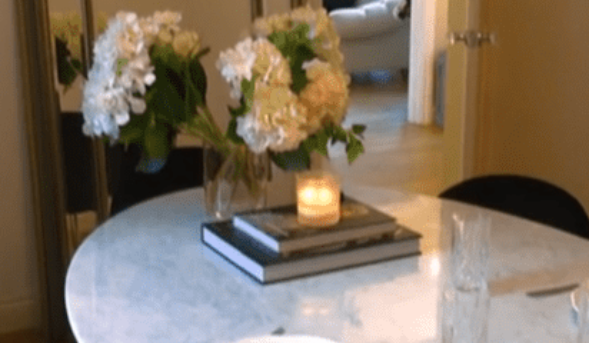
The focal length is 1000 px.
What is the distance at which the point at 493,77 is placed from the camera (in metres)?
4.08

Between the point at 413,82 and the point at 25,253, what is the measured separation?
3.89 metres

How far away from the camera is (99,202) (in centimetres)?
333

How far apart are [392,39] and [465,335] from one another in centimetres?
681

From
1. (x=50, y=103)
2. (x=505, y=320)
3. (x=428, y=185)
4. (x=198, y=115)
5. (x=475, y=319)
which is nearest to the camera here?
(x=475, y=319)

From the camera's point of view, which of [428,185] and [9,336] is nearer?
[9,336]

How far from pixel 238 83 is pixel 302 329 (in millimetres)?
499

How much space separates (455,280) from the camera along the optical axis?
1538 millimetres

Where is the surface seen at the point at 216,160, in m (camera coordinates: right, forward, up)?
(-0.16, 2.05, 0.02)

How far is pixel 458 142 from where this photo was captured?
151 inches

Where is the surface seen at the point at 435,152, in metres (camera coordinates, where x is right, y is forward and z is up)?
(0.84, 6.00, 0.12)

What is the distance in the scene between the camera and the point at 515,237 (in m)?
2.07

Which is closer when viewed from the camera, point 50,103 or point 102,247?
point 102,247

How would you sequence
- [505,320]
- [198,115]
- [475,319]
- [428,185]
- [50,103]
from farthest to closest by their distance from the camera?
[428,185]
[50,103]
[198,115]
[505,320]
[475,319]

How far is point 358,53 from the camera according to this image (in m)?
7.95

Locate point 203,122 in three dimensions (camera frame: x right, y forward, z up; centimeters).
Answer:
(-18, 194, 10)

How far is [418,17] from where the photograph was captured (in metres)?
6.60

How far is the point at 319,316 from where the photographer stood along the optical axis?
1.65 m

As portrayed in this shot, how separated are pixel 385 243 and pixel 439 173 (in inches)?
143

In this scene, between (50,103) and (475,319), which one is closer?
(475,319)

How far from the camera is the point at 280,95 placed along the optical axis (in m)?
1.79

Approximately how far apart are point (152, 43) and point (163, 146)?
199 millimetres

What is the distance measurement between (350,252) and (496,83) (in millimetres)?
2385
